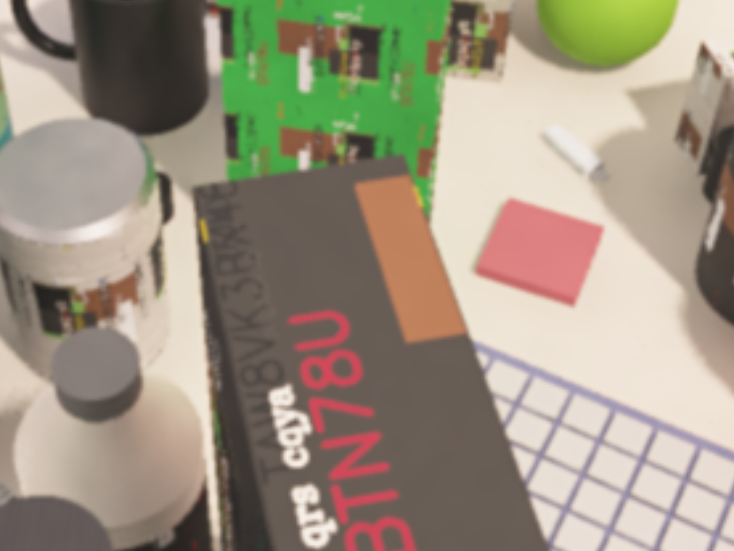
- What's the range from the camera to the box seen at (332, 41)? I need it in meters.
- I'd say 0.609 m.
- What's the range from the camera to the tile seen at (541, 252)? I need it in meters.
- I'd say 0.717 m.
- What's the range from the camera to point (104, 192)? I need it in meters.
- I'd say 0.594 m.
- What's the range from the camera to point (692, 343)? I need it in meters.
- I'd say 0.695 m.
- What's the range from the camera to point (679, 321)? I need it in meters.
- I'd say 0.703 m.
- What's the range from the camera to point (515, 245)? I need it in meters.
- I'd say 0.719 m.
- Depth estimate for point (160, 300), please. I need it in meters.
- Somewhere near 0.651 m.
